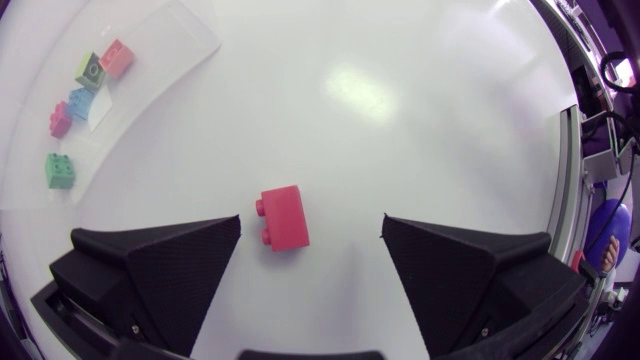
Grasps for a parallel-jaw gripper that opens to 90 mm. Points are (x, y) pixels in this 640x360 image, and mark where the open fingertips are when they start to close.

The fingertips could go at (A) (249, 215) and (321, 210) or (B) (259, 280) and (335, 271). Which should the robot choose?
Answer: A

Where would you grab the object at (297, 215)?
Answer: [[247, 223], [323, 210]]

